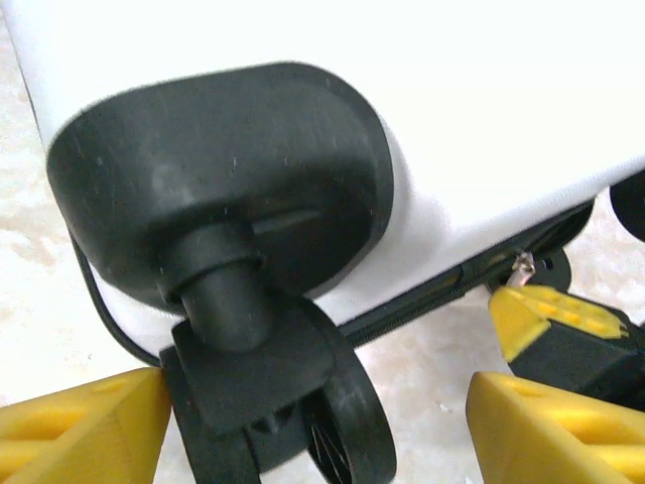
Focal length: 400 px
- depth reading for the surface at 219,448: 8 centimeters
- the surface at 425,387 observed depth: 31 centimeters
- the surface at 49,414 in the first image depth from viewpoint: 7 centimeters
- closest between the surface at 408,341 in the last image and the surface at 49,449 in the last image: the surface at 49,449 in the last image
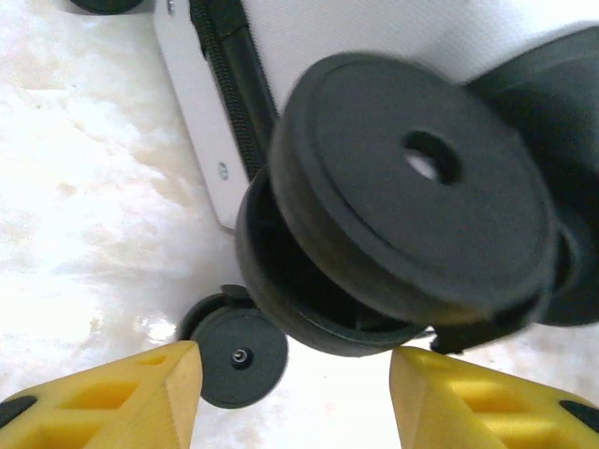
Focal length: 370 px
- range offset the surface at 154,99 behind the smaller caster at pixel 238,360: 6 centimeters
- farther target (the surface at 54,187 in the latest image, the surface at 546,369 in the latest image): the surface at 546,369 in the latest image
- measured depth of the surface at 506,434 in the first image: 8 centimeters
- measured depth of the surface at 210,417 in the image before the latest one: 8 centimeters
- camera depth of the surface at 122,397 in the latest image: 7 centimeters
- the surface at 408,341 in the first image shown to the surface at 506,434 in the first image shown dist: 25 centimeters
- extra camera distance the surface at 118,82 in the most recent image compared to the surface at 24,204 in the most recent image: 4 centimeters
